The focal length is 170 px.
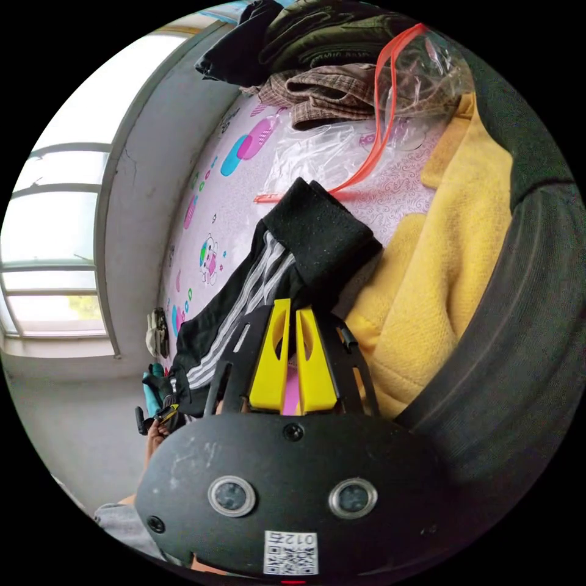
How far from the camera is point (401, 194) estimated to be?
149 mm

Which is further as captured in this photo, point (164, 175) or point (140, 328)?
point (140, 328)

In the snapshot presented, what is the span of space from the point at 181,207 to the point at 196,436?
109.8 centimetres

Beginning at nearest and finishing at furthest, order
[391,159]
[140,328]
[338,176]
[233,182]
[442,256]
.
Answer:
[442,256], [391,159], [338,176], [233,182], [140,328]

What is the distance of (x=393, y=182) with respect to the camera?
153 millimetres

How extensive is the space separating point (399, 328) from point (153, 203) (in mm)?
1217

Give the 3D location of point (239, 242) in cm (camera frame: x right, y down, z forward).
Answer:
(-11.4, -12.8, 35.7)

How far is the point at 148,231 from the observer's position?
0.81 m

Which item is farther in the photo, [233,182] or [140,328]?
[140,328]

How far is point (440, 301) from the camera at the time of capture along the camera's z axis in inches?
3.48

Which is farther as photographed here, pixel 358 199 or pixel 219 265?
pixel 219 265

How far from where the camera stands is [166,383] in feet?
2.85

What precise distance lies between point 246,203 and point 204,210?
297mm

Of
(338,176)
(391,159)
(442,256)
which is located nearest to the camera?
(442,256)

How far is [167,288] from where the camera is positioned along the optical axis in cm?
90.6

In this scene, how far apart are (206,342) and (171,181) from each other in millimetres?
942

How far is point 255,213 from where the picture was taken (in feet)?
1.06

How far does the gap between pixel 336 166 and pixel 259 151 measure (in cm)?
26.0

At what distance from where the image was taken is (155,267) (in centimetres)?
101.8

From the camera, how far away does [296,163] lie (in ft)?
0.80

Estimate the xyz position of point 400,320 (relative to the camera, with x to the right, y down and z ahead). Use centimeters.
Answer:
(8.0, 1.5, 11.1)

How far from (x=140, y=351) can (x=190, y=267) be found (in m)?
1.66

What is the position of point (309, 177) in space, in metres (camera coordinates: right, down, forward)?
(0.028, -0.192, 0.230)
